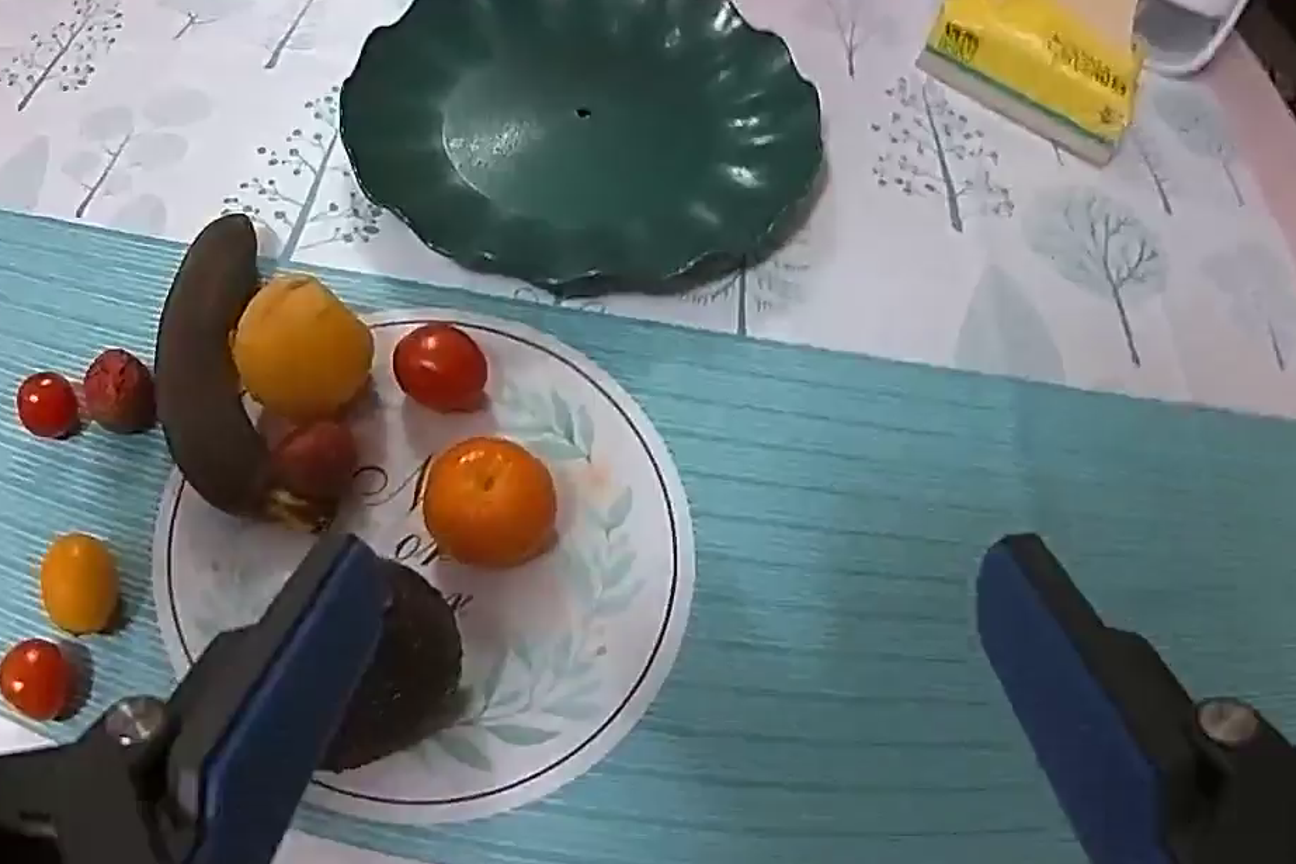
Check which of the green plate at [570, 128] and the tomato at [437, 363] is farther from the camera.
The green plate.

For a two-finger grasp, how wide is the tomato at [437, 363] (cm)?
Approx. 3.6 centimetres.

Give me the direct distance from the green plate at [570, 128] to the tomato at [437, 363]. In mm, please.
Approx. 163 millimetres.

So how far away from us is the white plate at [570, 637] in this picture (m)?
Approx. 0.283 metres.

